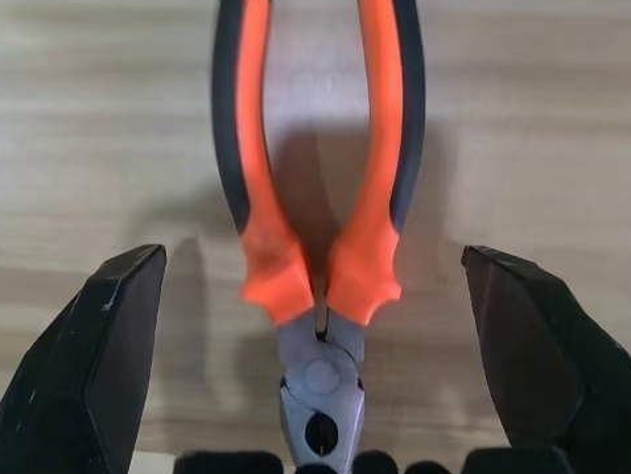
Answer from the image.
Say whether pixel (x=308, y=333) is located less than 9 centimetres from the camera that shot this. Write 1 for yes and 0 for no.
0
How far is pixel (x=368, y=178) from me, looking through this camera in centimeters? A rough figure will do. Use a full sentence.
From the lens, pixel (x=368, y=178) is about 14 centimetres away.
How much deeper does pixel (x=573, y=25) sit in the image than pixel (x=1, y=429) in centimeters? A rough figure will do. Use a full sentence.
The depth gap between pixel (x=1, y=429) and the farther pixel (x=573, y=25) is 8 centimetres.
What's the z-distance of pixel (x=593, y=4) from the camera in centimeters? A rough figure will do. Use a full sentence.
In this image, the depth of pixel (x=593, y=4) is roughly 14 centimetres.
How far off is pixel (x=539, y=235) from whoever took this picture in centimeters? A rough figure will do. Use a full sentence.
As far as I can tell, pixel (x=539, y=235) is 15 centimetres from the camera.
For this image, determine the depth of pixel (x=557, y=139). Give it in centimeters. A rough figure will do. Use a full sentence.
The depth of pixel (x=557, y=139) is 15 centimetres.
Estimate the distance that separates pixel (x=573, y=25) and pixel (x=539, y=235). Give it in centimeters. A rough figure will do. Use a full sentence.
Pixel (x=573, y=25) and pixel (x=539, y=235) are 6 centimetres apart.
